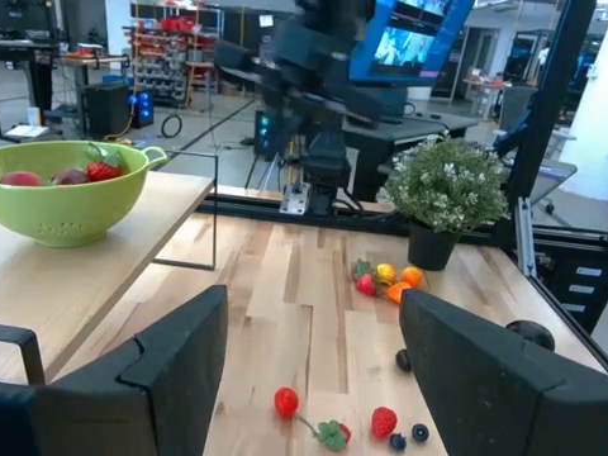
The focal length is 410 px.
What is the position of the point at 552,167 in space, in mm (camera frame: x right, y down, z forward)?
(708, -172, 1213)

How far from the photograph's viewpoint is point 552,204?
3494 mm

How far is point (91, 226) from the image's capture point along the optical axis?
0.330 meters

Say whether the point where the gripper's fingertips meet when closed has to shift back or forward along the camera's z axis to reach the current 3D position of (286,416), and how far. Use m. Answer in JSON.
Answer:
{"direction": "forward", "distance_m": 0.273}

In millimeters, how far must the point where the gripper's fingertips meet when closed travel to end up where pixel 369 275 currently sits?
516

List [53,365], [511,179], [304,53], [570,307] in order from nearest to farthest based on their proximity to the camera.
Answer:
[53,365] < [304,53] < [511,179] < [570,307]

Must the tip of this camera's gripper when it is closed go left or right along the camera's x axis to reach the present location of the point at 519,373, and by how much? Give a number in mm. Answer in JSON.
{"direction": "right", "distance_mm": 30}

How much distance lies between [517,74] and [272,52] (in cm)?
448.6

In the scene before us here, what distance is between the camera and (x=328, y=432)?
364 millimetres

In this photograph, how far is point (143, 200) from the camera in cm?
46.4

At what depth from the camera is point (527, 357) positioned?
7.0cm

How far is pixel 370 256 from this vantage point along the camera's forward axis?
712 millimetres

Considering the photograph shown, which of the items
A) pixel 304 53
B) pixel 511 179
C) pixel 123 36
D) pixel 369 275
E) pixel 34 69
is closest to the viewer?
pixel 304 53

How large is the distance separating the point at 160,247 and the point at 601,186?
4183mm

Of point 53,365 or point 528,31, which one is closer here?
point 53,365

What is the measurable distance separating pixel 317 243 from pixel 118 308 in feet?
1.168

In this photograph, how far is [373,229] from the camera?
0.814 metres

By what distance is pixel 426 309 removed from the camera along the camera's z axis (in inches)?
3.67

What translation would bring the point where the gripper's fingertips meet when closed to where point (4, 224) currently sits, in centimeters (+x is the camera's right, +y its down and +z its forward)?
(-24.3, -2.3, 20.1)

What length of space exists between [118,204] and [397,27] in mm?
1053

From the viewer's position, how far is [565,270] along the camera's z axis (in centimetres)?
84.5

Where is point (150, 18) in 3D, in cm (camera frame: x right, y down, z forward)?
(-148.1, -201.3, 384.5)

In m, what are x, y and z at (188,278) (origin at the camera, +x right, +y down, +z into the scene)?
(-0.169, 0.072, 0.584)

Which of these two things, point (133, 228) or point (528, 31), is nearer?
point (133, 228)

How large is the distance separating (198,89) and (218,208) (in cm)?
391.7

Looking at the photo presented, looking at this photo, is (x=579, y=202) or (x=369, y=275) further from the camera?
(x=579, y=202)

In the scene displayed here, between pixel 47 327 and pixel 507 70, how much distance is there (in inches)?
186.12
